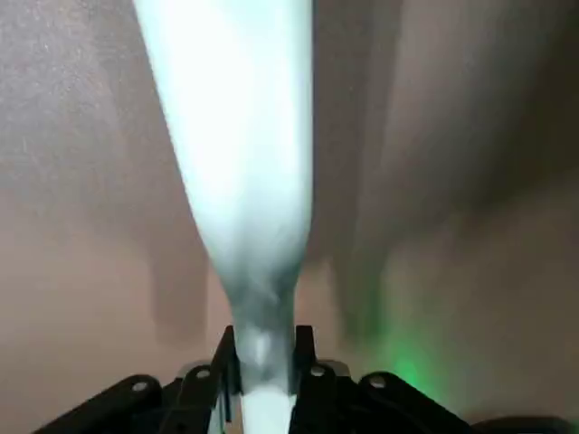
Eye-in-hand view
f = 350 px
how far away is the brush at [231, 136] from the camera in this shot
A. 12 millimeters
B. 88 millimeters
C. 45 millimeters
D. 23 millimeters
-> B
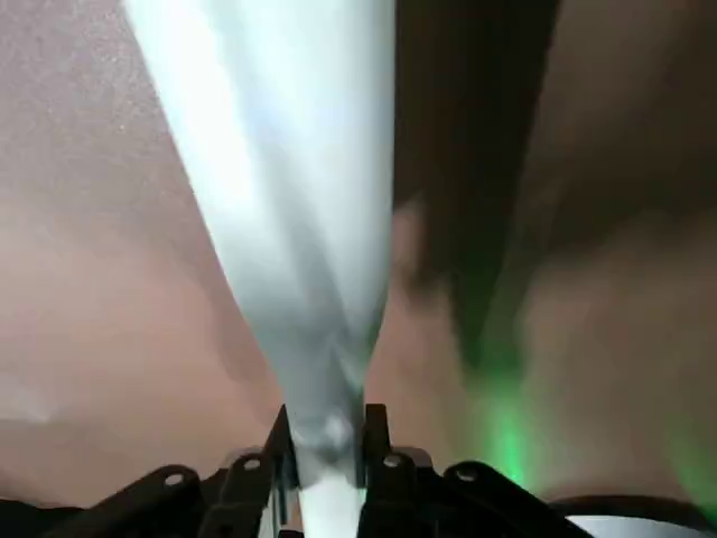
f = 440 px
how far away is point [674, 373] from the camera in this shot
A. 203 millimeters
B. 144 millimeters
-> A
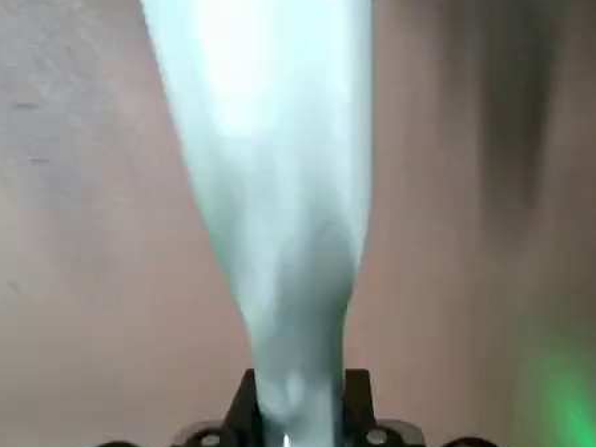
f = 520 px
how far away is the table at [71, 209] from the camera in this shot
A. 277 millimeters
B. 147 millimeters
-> A
